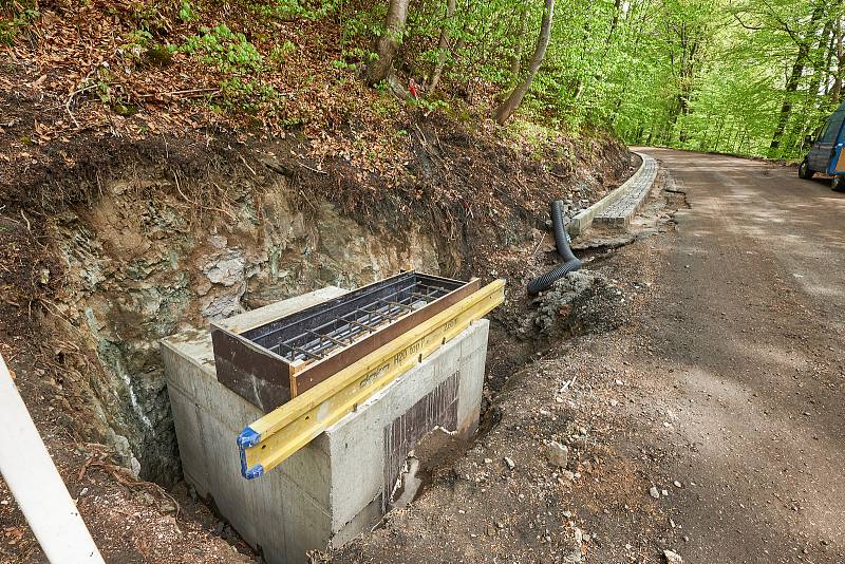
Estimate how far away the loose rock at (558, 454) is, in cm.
348.6
